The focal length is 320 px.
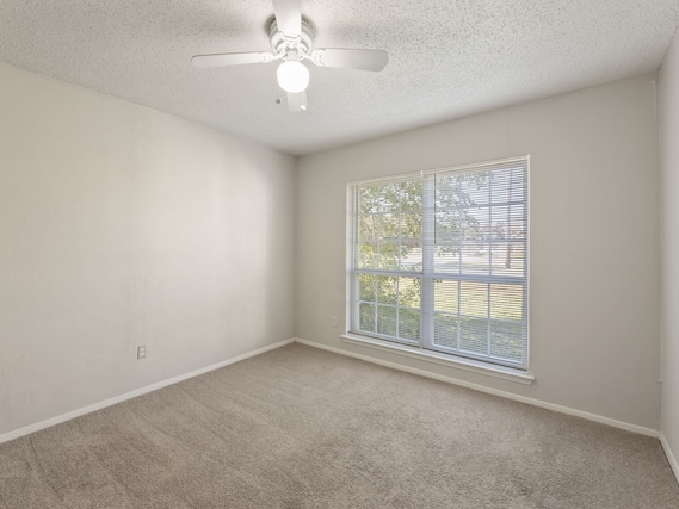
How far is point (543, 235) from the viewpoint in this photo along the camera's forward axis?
2.65m

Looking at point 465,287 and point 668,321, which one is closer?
point 668,321

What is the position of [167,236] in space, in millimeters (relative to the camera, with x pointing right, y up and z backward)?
(-1635, 171, -3089)

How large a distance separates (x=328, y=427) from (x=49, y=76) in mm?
3256

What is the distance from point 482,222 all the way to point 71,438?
360 centimetres

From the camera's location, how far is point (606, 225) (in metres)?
2.39

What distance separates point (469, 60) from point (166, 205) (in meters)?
2.78

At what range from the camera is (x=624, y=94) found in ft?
7.63

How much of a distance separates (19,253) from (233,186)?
1896 millimetres

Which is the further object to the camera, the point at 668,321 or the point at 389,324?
the point at 389,324

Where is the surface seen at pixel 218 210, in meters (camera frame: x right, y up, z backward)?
(-1.30, 0.48, -3.51)

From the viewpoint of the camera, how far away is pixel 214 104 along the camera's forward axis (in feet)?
9.23

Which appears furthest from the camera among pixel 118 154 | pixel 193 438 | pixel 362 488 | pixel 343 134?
pixel 343 134

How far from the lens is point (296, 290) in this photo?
4.44 metres

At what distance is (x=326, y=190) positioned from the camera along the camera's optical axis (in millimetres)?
4117

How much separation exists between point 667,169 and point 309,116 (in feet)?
8.71

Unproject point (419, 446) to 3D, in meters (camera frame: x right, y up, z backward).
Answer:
(0.53, -1.27, -2.14)

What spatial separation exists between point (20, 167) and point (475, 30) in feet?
10.1

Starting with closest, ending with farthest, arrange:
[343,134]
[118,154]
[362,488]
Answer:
[362,488], [118,154], [343,134]

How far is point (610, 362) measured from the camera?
238 cm

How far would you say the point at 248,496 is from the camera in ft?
5.58

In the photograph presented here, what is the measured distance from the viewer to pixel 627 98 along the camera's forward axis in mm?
2317

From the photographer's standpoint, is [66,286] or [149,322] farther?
[149,322]
